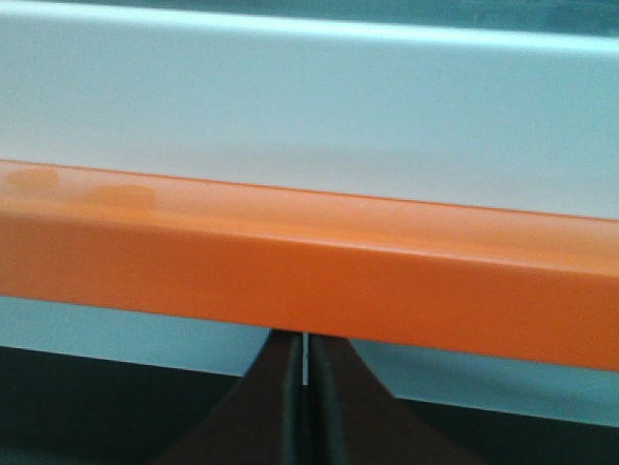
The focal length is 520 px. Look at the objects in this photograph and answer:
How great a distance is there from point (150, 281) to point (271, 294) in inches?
0.96

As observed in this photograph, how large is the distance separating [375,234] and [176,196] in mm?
43

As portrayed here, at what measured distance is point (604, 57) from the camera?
9.2cm

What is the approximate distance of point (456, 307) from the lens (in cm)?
9.6

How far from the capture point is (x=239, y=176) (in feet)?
0.379

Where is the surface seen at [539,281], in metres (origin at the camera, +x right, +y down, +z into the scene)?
(0.040, 0.008, 0.092)

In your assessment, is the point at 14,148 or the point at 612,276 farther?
the point at 14,148

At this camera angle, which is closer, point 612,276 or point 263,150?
point 612,276

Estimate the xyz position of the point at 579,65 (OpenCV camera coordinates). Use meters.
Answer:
(0.048, -0.030, 0.093)

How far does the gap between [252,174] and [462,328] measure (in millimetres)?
54

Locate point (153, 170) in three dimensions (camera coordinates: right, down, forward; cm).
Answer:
(-3.6, -1.4, 11.8)

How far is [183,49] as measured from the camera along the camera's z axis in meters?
0.102

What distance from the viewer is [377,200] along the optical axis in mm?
114

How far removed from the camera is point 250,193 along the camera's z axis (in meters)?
0.113

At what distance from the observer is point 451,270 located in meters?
0.093

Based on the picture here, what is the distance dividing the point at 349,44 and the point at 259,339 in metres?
0.087

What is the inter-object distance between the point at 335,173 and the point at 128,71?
1.89 inches

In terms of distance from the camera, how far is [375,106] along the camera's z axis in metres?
0.102

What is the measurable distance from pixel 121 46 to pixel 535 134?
8.3 centimetres

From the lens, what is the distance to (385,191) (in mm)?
113
